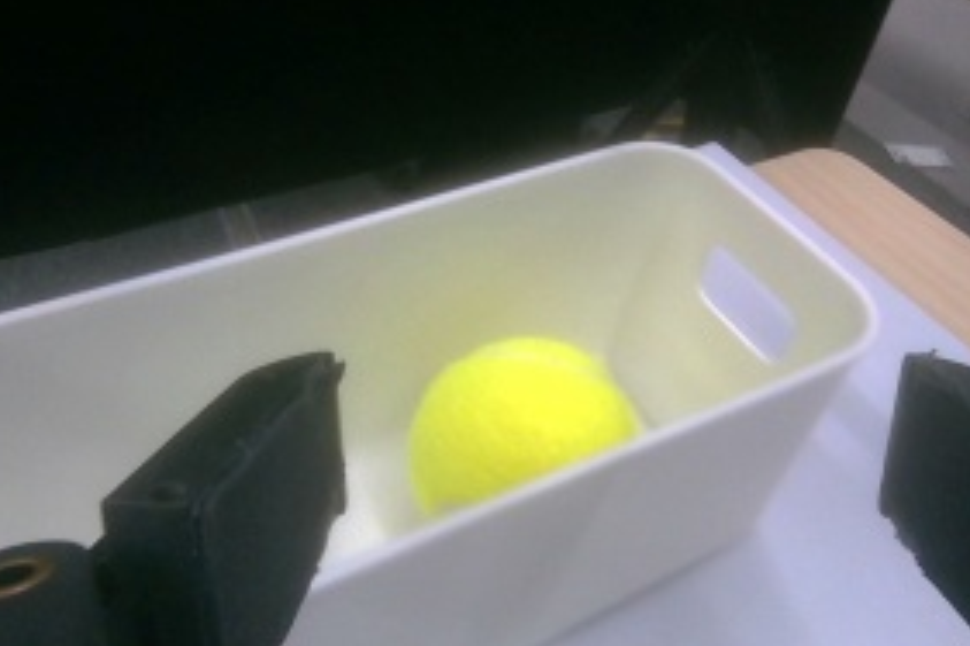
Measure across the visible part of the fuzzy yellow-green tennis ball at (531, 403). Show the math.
Real span ≈ 6.0 cm
Opposite edges: (413, 453), (607, 371)
Span in pixels = √((607 − 413)² + (453 − 371)²) = 211 px
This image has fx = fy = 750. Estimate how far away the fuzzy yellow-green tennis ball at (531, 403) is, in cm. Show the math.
Distance from the camera = focal length × real span / span in pixels = 750 × 6.0 / 211 = 21.3 cm
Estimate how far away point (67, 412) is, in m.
0.183
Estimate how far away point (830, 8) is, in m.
1.137
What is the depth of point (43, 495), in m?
0.193
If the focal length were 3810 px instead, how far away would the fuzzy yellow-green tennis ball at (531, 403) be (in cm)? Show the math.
Distance from the camera = focal length × real span / span in pixels = 3810 × 6.0 / 211 = 108.3 cm
